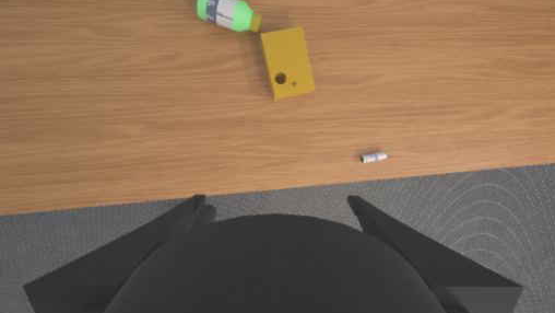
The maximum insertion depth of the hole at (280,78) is 2.5 cm.
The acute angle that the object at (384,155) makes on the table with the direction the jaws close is 10°.
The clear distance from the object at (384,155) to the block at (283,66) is 16.2 cm.
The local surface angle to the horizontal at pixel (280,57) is 0°.
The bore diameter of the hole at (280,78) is 2.2 cm.
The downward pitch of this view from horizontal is 84°.
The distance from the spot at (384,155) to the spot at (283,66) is 26.3 cm.
